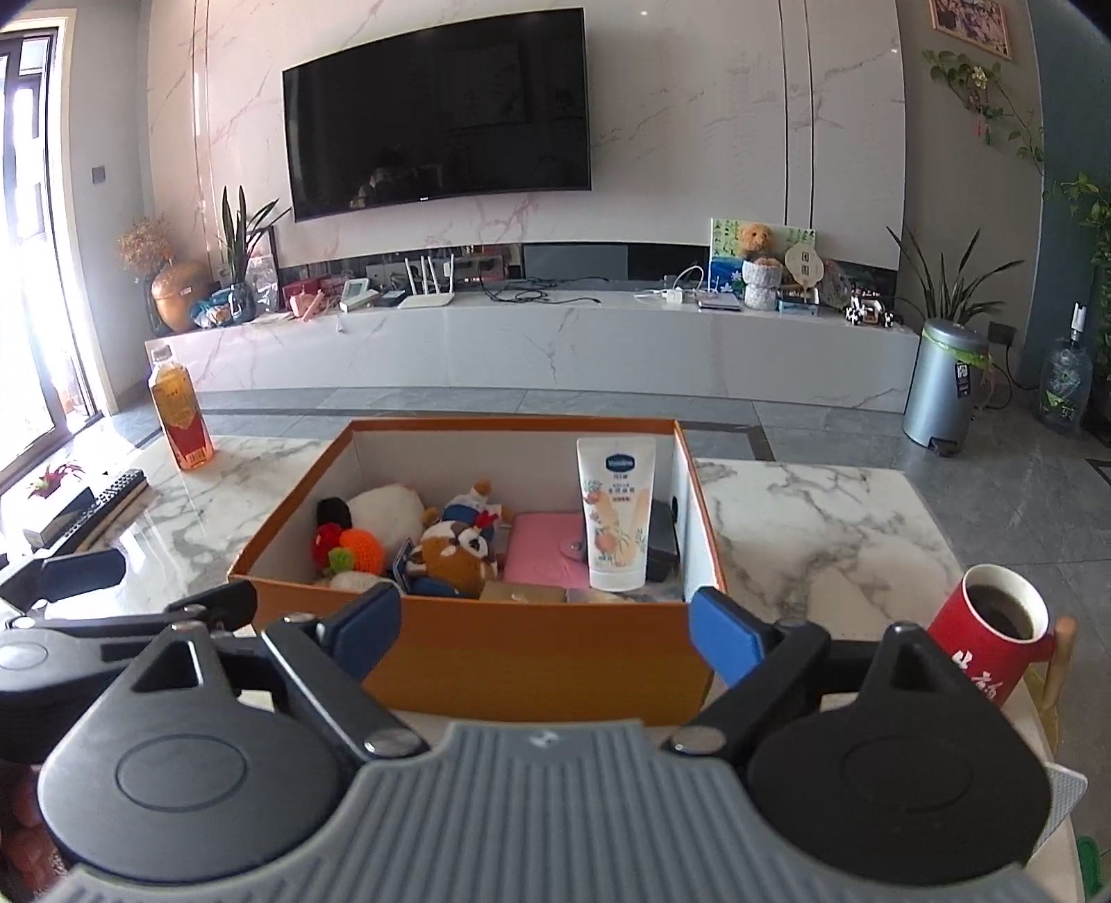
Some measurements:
### Listing the plush toys at (416,535) and the lotion tube at (617,514) by position from left to right, someone accidentally reversed the order. Which ended up last, the lotion tube at (617,514) or the plush toys at (416,535)?
the plush toys

### To crop this photo so the plush toys at (416,535) is cut out but the lotion tube at (617,514) stays in, which side should be trimmed: right or left?
left

